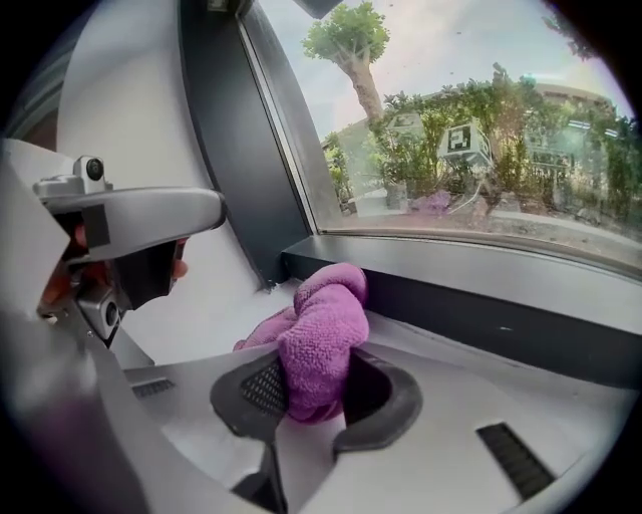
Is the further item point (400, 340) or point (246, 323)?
point (246, 323)

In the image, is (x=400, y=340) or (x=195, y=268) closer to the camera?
(x=400, y=340)

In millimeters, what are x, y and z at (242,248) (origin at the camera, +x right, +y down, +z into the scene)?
(-129, -20, 235)

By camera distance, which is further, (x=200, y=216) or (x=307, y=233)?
(x=307, y=233)

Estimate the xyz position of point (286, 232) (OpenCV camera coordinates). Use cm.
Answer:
(-5.5, -4.6, 24.2)

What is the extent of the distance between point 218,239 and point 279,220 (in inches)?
4.07

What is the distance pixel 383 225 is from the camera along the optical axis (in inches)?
7.39

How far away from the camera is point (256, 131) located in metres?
0.178

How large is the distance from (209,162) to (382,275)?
0.245 metres

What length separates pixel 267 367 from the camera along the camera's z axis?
0.213ft

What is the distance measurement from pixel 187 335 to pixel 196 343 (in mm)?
28

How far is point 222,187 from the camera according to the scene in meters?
0.170

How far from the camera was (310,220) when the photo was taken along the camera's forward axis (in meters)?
0.268

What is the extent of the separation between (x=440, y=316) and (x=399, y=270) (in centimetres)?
4.7

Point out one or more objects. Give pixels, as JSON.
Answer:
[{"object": "cloth", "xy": [316, 342]}]

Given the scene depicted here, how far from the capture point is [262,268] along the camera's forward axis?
22.6cm

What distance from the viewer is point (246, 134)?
171 millimetres

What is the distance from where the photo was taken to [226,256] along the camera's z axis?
0.225 meters
